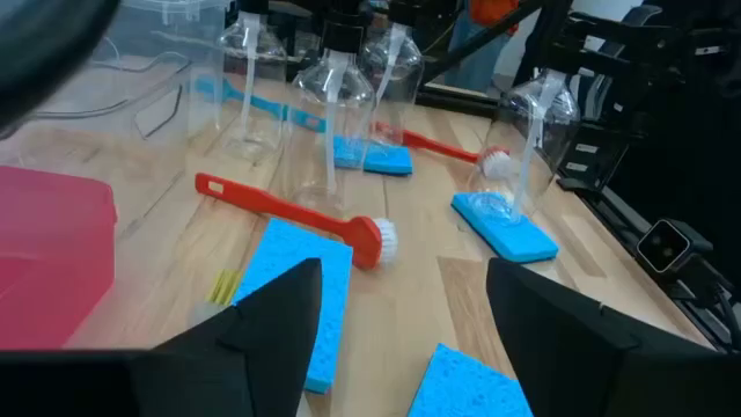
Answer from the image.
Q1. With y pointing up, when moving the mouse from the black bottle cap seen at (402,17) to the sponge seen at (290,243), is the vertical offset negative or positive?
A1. Negative

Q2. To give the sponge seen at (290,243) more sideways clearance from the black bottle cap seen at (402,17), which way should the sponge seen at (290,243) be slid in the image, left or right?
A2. Left

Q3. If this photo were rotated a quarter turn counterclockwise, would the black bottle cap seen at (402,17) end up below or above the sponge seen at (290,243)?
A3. Above

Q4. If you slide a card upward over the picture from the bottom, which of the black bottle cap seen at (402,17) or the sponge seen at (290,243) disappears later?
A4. The black bottle cap

